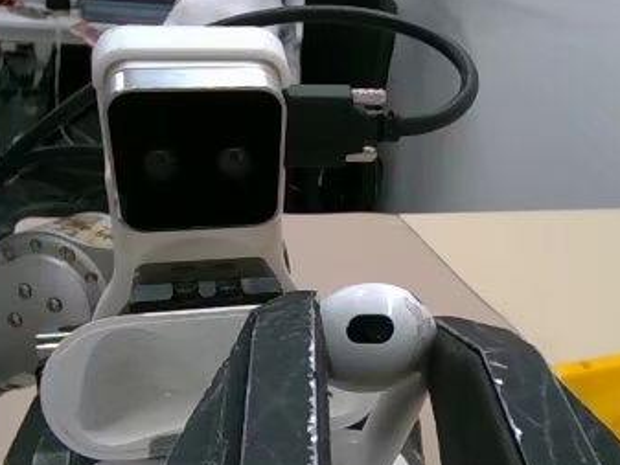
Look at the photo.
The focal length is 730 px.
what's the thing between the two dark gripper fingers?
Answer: It's a white wireless earbud with a black oval mark on it.
Which of pixel 357,135 and the open case seen at 122,458 is at the greater distance from the camera? Tell me briefly.
Answer: Farther: pixel 357,135
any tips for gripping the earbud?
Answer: Grip gently and don't squeeze hard.
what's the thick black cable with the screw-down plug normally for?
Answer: It carries power or data between pieces of equipment.
For pixel 363,140 and pixel 94,282, whose distance to the camera is larger? Tell me briefly.
Answer: Looks like pixel 94,282.
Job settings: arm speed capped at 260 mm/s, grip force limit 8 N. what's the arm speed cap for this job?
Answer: The arm speed is capped at 260 mm/s.
